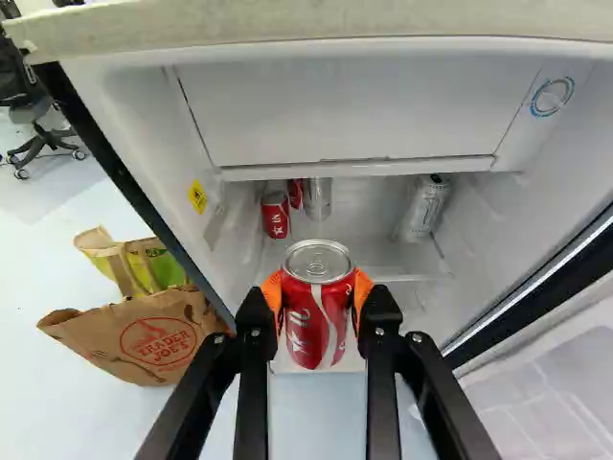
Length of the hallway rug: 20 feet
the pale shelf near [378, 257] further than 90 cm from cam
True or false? false
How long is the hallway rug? 20 feet
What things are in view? There is an open fridge with several cans, a gripper, bags on the floor and part of an office chair.
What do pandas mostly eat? Pandas mostly eat bamboo.
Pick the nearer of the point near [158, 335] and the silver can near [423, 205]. silver can
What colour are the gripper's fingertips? The fingertips are orange.
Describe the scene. A black gripper is holding a soda can in front of an open white fridge with a few more cans inside. Shopping bags sit on the pale floor to the left, and part of an office chair is visible in the upper left corner.
